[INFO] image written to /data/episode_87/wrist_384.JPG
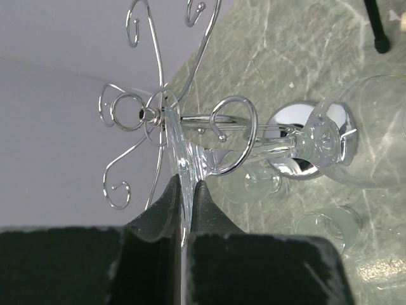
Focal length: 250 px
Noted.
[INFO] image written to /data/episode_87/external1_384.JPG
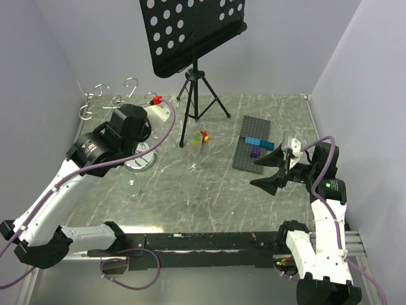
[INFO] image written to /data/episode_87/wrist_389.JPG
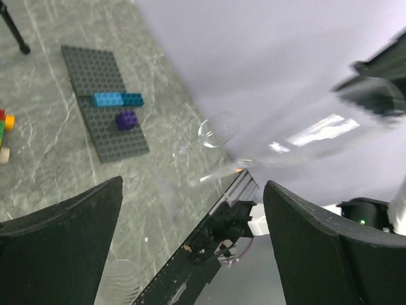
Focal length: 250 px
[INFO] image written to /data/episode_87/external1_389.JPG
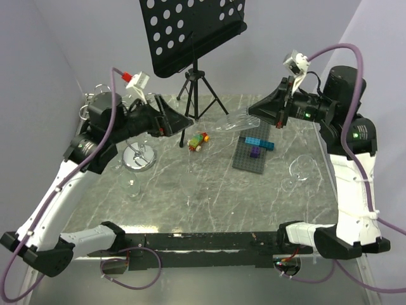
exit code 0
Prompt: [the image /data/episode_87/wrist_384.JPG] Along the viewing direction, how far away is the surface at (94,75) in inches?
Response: Roughly 26.4 in from the viewpoint.

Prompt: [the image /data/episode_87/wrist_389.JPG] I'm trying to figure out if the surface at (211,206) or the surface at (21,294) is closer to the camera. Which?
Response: The closer one is the surface at (21,294).

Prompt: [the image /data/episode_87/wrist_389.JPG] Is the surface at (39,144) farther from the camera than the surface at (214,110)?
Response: no

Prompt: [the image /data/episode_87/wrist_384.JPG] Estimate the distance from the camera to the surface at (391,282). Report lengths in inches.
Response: Roughly 14.4 in from the viewpoint.

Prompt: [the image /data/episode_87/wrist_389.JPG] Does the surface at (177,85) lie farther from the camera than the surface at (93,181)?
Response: yes

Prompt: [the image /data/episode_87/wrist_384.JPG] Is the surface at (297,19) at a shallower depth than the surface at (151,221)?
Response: no

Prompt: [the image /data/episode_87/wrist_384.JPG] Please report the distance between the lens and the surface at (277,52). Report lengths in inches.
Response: Estimated at 19.9 in.

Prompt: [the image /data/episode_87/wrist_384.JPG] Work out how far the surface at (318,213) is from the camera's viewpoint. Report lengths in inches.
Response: Roughly 17.2 in.

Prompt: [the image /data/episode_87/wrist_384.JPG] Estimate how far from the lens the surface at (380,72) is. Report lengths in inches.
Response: 15.0 in, roughly.

